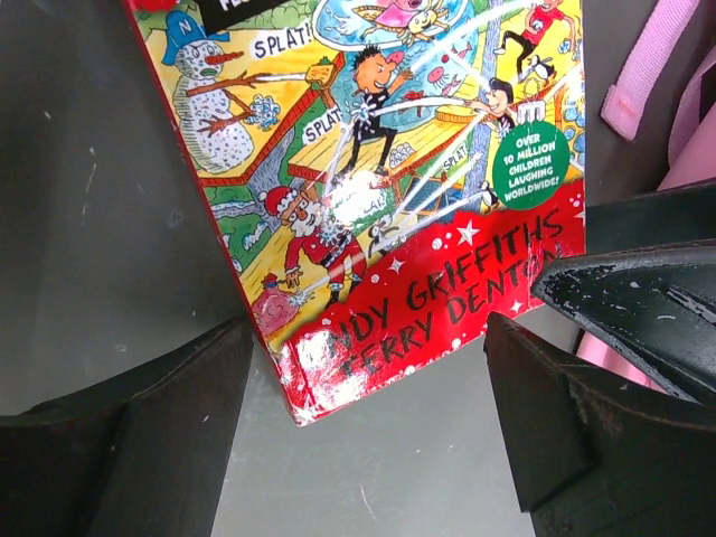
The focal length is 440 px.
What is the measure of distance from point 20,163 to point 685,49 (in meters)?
0.28

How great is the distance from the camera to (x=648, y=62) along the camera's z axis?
0.20 meters

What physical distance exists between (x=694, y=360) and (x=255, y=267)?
0.13m

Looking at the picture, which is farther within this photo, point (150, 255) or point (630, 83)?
point (630, 83)

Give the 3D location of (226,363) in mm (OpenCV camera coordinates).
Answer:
(-39, 27, 124)

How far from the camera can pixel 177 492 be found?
0.09 m

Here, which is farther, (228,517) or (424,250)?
(228,517)

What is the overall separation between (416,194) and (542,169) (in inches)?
2.01

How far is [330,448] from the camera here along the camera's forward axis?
18.6cm

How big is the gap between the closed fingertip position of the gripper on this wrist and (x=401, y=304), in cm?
1.4

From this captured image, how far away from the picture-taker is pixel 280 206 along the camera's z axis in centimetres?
12.3

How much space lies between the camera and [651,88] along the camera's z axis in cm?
20.9

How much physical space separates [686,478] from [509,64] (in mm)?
124

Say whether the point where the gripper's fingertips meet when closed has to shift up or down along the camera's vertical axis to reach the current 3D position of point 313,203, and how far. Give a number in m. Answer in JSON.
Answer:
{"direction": "up", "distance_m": 0.038}

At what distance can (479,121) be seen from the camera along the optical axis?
0.463ft

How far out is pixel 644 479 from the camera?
6.3cm

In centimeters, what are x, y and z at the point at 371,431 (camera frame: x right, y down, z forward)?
(0.4, 7.2, 19.5)

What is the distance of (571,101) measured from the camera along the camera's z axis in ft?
0.49

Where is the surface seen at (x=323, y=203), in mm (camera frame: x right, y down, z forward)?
(-12, -19, 128)

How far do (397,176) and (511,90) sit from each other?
0.158 ft

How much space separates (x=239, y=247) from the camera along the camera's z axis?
12.2 centimetres

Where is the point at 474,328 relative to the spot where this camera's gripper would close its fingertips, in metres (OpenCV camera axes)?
(0.042, 0.004, 0.021)

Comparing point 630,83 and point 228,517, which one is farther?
point 630,83

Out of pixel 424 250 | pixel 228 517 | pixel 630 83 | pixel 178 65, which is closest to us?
pixel 178 65

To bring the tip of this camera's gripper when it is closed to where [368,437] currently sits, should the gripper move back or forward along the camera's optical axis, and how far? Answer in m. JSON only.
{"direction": "forward", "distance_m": 0.046}

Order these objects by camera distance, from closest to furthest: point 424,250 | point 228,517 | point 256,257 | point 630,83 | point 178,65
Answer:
point 178,65 < point 256,257 < point 424,250 < point 228,517 < point 630,83

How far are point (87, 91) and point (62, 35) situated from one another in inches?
0.51
